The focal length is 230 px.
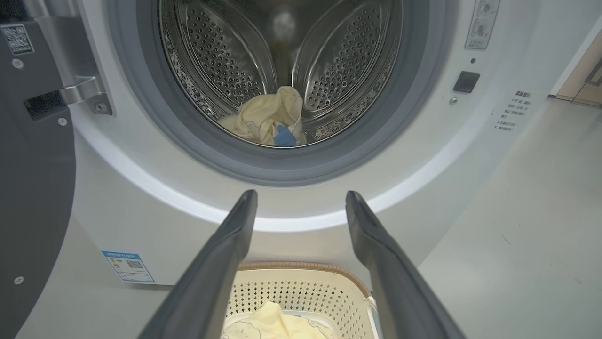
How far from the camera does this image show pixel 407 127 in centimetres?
28.5

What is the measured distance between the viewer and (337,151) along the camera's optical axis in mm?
321

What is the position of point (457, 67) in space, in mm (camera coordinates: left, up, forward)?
(-166, 102, 240)

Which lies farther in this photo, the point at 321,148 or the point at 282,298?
the point at 282,298

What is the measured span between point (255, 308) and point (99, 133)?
40.9cm

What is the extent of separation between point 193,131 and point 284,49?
376mm

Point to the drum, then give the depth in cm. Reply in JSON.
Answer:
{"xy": [264, 120], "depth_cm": 39.0}

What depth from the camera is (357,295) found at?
15.74 inches

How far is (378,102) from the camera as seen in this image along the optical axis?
0.301 meters

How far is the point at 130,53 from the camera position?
0.724ft

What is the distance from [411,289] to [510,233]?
994mm

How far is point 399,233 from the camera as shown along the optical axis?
0.381 metres

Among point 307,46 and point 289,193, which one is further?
point 307,46

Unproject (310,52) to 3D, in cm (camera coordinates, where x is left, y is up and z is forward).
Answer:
(-2.3, 27.1, 56.8)

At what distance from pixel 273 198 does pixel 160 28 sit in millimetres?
258

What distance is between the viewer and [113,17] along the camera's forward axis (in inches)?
8.01

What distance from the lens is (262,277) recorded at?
0.416 meters

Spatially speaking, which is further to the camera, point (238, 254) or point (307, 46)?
point (307, 46)
